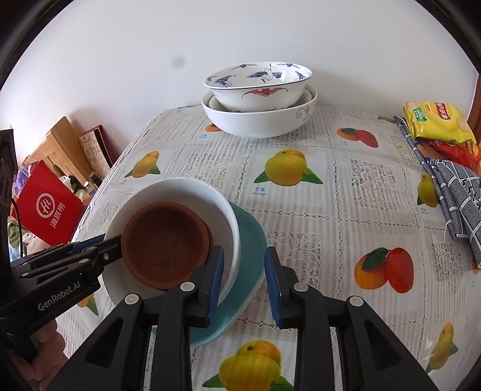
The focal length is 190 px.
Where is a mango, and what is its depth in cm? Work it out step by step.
Location: (286, 171)
Edges: (265, 172), (307, 168)
Span in the image = √((307 − 265)² + (172 − 168)²) = 42 px
Actual span ≈ 5.7 cm
Distance = focal length × actual span / span in the image = 190 × 5.7 / 42 = 25.8 cm
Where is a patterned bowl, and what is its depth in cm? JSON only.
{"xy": [258, 87], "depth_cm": 20.0}
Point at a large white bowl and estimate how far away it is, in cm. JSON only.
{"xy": [261, 120], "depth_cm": 22.9}
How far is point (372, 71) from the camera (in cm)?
25.5
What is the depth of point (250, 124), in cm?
23.9
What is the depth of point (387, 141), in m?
0.26
